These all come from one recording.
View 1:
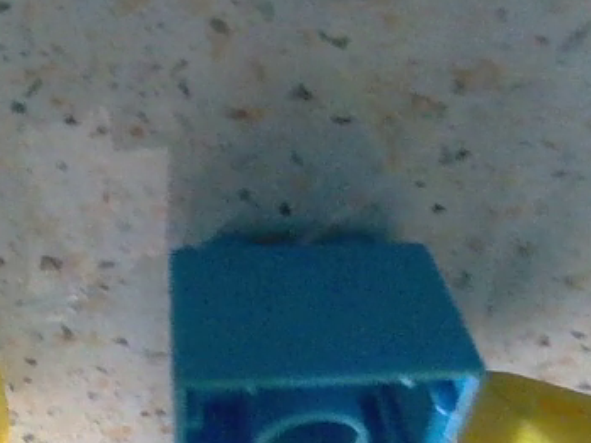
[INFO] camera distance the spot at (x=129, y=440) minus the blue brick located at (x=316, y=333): 39 mm
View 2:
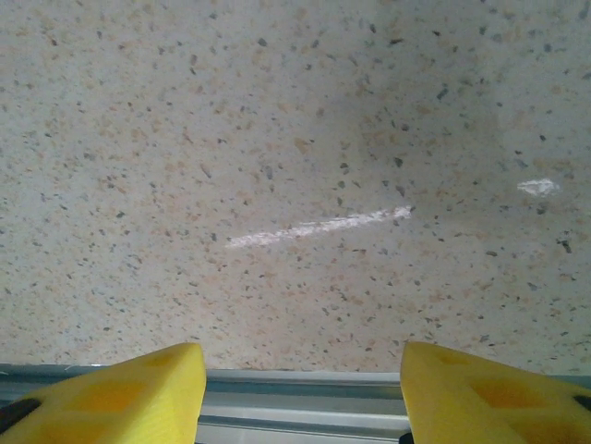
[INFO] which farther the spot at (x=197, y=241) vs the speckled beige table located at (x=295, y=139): the spot at (x=197, y=241)
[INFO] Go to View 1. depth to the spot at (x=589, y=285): 102 mm
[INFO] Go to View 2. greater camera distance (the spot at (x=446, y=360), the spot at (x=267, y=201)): the spot at (x=267, y=201)
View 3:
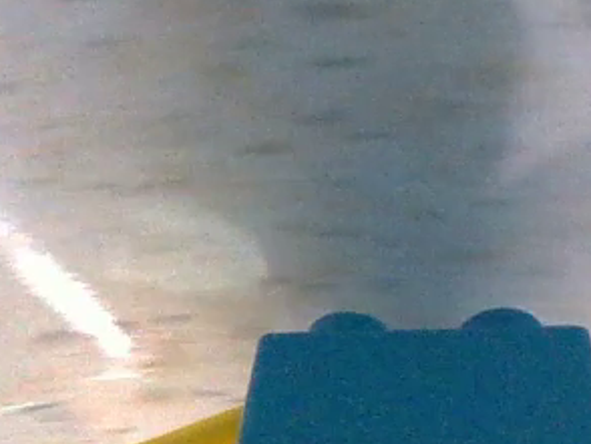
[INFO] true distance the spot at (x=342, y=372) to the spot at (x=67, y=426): 56 mm
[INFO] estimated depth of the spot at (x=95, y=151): 87 mm
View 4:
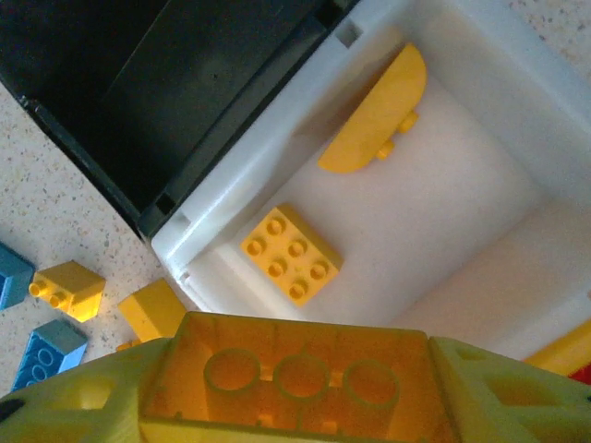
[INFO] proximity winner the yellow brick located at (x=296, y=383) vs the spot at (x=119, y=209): the yellow brick located at (x=296, y=383)
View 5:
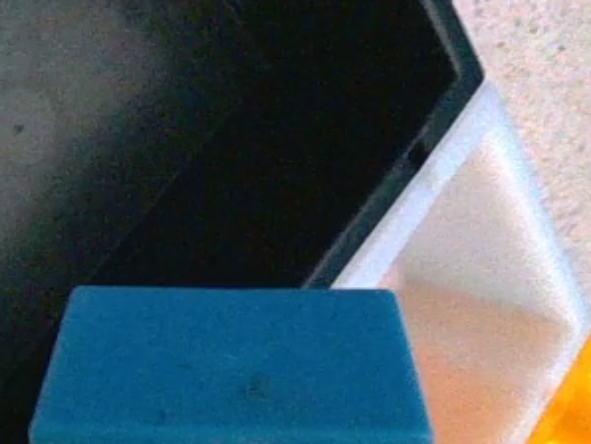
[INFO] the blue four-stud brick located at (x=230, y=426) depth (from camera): 59 mm
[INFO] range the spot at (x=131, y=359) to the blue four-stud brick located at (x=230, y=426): 12 mm
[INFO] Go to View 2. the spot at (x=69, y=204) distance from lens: 174 mm
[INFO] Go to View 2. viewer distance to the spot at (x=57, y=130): 155 mm
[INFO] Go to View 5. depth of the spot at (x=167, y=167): 245 mm
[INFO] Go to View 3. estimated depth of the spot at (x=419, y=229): 97 mm
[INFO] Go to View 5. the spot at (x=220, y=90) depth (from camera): 253 mm
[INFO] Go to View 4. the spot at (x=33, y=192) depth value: 258 mm
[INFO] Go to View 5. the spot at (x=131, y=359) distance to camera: 65 mm
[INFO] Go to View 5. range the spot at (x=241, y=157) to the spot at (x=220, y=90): 29 mm
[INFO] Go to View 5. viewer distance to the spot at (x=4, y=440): 186 mm
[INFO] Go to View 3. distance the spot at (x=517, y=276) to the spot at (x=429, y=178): 22 mm
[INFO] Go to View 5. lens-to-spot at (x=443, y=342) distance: 306 mm
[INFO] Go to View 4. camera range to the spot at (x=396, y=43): 136 mm
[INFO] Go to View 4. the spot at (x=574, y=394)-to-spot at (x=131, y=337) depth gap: 195 mm
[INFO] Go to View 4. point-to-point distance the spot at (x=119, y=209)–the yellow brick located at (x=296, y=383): 164 mm
